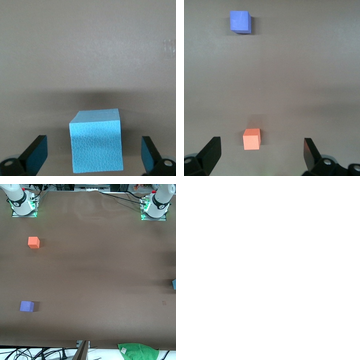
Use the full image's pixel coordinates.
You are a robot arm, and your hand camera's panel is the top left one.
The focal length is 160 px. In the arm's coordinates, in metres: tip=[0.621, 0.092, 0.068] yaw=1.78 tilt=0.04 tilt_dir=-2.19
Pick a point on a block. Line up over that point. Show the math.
Block: pixel (96, 145)
Where the gripper would land: (96, 130)
Offset right in the image ≈ -0.001 m
Offset up in the image ≈ -0.018 m
Image right, in the arm's axes = (cos(yaw), sin(yaw)) = (cos(1.78), sin(1.78)) = (-0.208, 0.978)
Image up, in the arm's axes = (-sin(yaw), cos(yaw)) = (-0.978, -0.208)
Move = offset right × image right + offset up × image up = -0.001 × (-0.208, 0.978) + (-0.018) × (-0.978, -0.208) = (0.018, 0.003) m
Target = tip + move = (0.621, 0.092) + (0.018, 0.003) = (0.639, 0.095) m
Length of the move = √(0.018² + 0.003²) = 0.018 m
Lined up already (within 0.02 m)? 0.018 < 0.02, so yes
